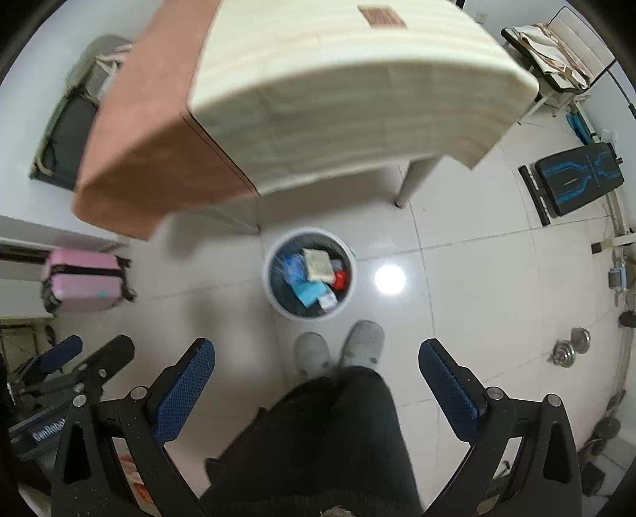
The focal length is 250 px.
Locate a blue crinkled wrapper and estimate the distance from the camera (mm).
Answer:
(293, 268), 728 mm

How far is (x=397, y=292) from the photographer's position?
0.851 m

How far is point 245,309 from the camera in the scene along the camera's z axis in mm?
926

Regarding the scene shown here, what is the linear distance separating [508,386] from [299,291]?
1021 millimetres

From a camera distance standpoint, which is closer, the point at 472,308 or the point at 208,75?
the point at 208,75

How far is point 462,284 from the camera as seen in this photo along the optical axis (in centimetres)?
81.6

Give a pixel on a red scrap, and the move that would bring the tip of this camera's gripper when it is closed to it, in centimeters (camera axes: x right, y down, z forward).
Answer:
[341, 278], offset (7.3, -1.4, 56.8)

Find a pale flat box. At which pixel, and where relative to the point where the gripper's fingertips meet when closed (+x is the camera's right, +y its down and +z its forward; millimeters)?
(317, 264), offset (2, -55, 565)

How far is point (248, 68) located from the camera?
20.0 centimetres

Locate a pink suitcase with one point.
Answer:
(85, 280)

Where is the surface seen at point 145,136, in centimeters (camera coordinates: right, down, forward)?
(-21.5, -17.0, 22.0)

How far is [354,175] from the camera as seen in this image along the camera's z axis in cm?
89.6

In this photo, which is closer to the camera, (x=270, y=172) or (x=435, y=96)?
(x=435, y=96)

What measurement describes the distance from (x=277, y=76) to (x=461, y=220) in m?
0.881

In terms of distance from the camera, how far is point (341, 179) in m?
0.902

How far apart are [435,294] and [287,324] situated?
0.565 meters

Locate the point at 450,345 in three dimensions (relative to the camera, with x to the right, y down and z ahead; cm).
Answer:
(51.8, 28.8, 80.8)

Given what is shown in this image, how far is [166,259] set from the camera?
1.002 meters

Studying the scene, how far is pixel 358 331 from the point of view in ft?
2.736

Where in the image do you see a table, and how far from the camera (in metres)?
(338,80), 0.210 metres

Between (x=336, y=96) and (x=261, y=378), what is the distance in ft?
3.125

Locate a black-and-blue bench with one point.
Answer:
(576,175)

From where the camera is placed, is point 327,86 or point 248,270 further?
point 248,270
